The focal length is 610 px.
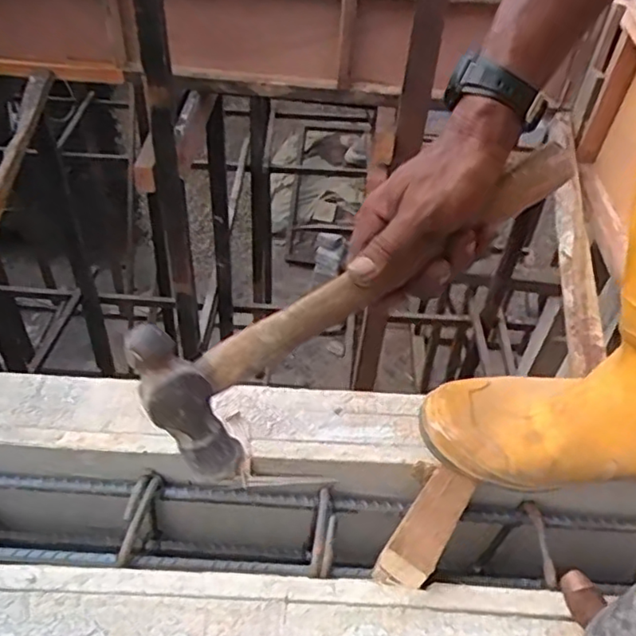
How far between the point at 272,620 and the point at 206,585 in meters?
0.052

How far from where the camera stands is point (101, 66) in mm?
1711

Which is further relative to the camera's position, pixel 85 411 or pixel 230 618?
pixel 85 411

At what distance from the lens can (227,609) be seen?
0.415 meters

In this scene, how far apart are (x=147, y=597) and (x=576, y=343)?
896 mm

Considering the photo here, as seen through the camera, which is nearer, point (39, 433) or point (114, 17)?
point (39, 433)

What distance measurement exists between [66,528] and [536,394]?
1.470 ft

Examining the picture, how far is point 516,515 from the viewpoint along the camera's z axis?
0.513 metres

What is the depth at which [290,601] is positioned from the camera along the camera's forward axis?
422mm

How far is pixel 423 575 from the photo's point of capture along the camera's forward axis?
421 millimetres

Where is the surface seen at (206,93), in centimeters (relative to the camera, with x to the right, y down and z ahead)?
(-30.8, -61.8, 168.8)

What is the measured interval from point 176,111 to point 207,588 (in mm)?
1330

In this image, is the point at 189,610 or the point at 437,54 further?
the point at 437,54

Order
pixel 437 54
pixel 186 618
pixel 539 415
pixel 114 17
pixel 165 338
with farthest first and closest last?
1. pixel 114 17
2. pixel 437 54
3. pixel 539 415
4. pixel 186 618
5. pixel 165 338

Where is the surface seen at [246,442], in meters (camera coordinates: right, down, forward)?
(-0.059, 0.102, 0.502)

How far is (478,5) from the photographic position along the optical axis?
56.85 inches

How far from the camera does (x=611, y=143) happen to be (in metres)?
1.460

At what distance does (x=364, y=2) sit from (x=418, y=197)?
49.85 inches

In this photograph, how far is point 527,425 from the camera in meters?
0.471

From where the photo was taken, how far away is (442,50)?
1394 mm

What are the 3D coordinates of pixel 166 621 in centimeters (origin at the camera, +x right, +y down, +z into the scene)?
(-10.1, 20.2, 40.7)

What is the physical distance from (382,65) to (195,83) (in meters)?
0.492

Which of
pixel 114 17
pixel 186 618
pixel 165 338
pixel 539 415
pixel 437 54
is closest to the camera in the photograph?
pixel 165 338
